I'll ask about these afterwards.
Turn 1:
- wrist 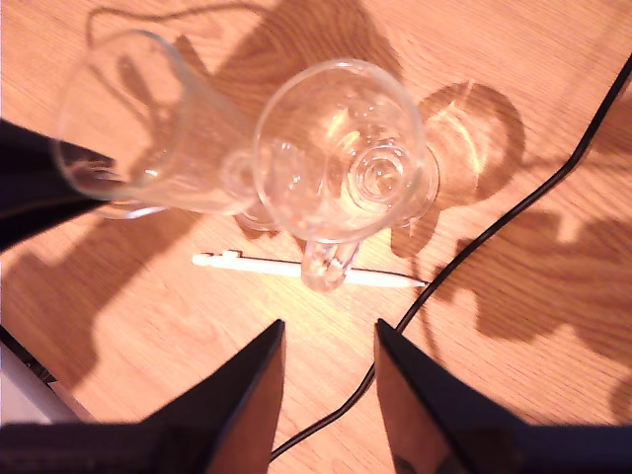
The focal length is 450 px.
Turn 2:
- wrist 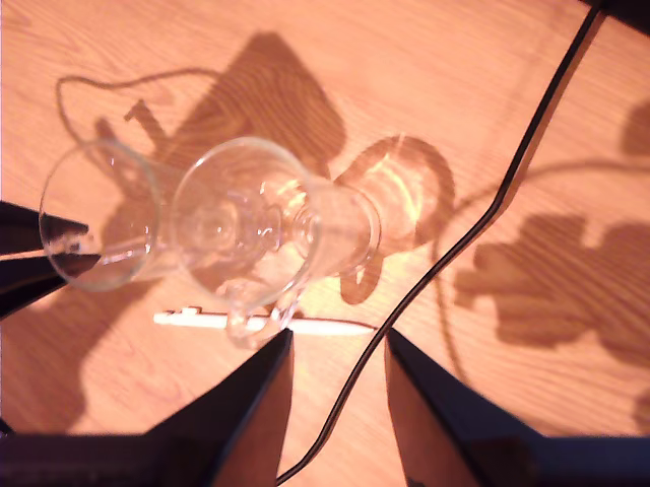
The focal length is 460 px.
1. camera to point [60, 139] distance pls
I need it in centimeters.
34.8
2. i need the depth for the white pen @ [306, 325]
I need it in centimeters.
27.8
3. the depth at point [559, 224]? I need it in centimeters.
23.9
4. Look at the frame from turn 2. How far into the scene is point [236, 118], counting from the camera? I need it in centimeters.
30.1
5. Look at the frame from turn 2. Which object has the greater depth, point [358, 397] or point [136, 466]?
point [358, 397]
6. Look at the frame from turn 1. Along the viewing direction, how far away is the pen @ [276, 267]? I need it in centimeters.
28.0
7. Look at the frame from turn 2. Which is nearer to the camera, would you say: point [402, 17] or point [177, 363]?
point [402, 17]
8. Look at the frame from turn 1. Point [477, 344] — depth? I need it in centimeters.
24.8
